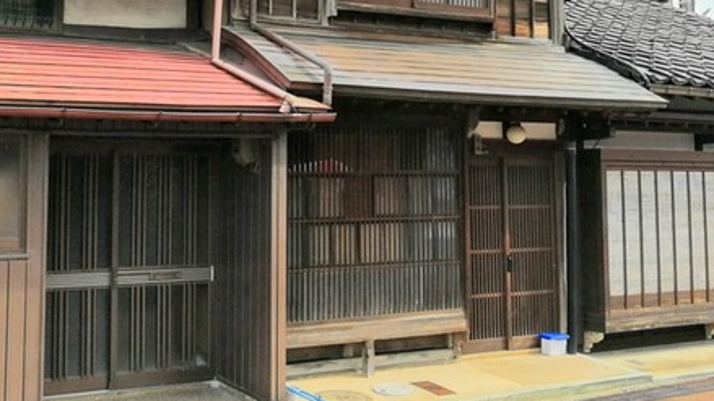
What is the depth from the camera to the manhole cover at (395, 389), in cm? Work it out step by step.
Edges: (372, 389), (412, 389)
True span across the view ≈ 31.2 cm
Apparent span = 412 − 372 = 40 px
Focal length ≈ 1010 px
Depth = focal length × true span / apparent span = 1010 × 31.2 / 40 = 787.8 cm
